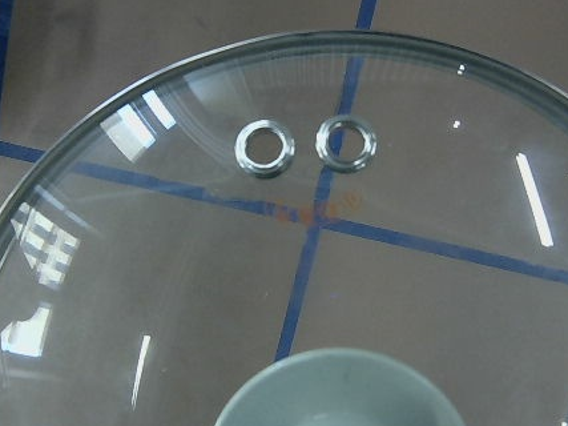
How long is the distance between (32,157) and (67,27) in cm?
9.3

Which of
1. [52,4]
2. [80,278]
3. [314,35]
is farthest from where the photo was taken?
[52,4]

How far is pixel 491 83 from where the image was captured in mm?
179

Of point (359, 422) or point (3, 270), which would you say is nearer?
point (359, 422)

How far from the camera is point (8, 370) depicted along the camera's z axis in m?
0.198

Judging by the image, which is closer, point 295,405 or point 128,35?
point 295,405

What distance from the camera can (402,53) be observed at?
0.177 m

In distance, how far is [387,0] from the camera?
42.0 centimetres

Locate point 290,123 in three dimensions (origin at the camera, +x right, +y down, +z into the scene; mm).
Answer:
(2, -31, 215)

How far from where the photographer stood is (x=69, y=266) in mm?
205

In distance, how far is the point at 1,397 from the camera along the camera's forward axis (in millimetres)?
197

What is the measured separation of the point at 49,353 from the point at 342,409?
11.7 cm

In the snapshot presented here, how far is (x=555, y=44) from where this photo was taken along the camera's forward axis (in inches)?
16.72

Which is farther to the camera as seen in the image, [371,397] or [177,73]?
[177,73]

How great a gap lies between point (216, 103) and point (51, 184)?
55 mm

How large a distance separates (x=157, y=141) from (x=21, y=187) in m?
0.042

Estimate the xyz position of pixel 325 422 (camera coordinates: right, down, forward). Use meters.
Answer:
(0.009, 0.047, 0.135)

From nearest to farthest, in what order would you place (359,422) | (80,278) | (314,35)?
(359,422) < (314,35) < (80,278)

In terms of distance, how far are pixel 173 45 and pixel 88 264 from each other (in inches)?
9.85

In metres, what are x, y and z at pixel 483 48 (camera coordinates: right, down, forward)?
(0.138, -0.113, 0.426)

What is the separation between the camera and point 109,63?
0.426 meters

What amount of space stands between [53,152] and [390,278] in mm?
279

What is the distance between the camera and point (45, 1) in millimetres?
418
